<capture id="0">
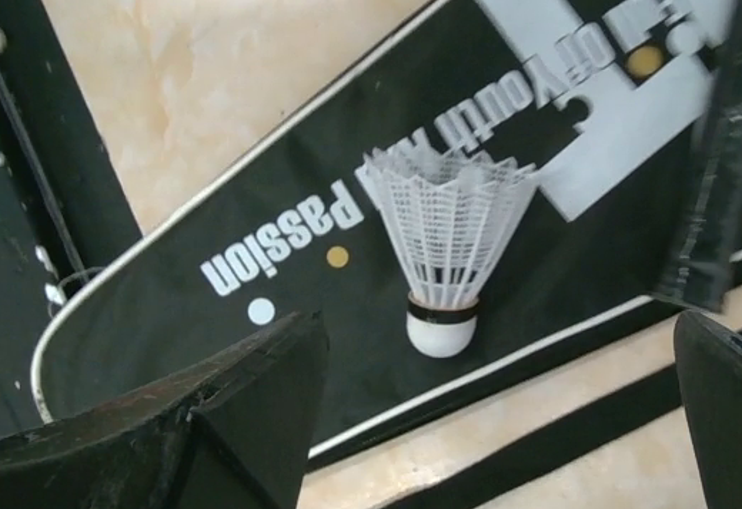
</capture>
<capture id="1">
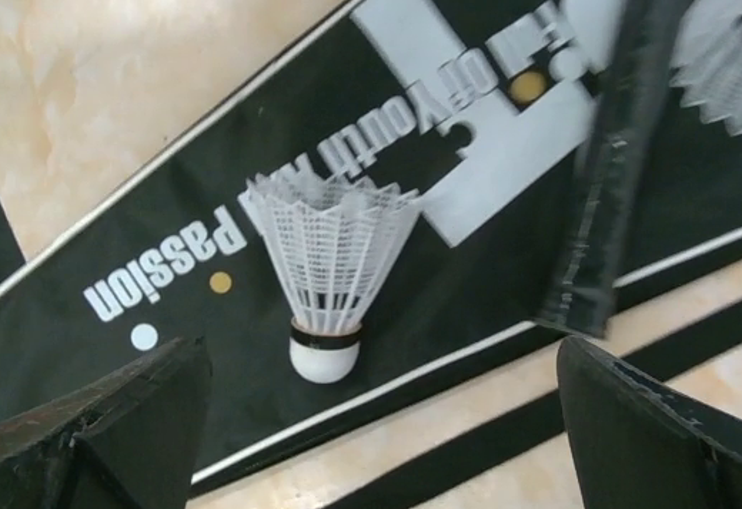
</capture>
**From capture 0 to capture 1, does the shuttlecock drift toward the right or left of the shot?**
Left

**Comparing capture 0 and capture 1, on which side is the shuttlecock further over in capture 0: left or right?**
Right

